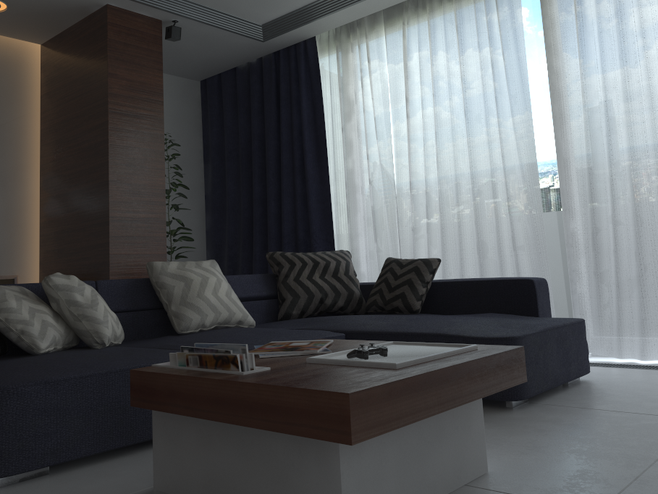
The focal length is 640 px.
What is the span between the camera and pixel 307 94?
5.32 meters

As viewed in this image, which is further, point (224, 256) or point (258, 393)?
point (224, 256)

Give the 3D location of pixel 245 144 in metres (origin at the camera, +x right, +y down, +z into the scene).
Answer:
(-0.77, -0.94, 5.81)

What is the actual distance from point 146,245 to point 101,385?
243cm

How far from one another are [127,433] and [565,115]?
3.07m

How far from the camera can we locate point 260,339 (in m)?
2.88

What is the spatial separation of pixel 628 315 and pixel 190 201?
12.9ft

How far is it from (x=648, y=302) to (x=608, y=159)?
2.73 feet

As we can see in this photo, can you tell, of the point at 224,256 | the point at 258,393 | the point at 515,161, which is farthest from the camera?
the point at 224,256

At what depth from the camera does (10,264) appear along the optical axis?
491 centimetres

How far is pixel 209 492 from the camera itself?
1.71 meters

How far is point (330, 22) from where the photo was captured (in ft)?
16.1

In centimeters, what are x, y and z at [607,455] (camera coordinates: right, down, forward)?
(83, 62, 199)

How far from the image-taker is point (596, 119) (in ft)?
12.4

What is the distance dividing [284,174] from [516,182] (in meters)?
2.04

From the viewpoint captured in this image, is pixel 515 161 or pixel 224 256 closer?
pixel 515 161

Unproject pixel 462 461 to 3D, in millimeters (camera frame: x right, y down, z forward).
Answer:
(356, 572, 1784)

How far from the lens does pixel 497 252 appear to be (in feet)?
14.0

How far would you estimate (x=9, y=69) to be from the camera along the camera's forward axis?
4.96 meters

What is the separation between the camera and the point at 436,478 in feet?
5.53

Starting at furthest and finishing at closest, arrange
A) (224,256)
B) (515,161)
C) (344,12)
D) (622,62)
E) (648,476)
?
1. (224,256)
2. (344,12)
3. (515,161)
4. (622,62)
5. (648,476)

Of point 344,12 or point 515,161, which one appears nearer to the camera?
point 515,161

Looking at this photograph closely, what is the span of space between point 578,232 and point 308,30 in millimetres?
2641
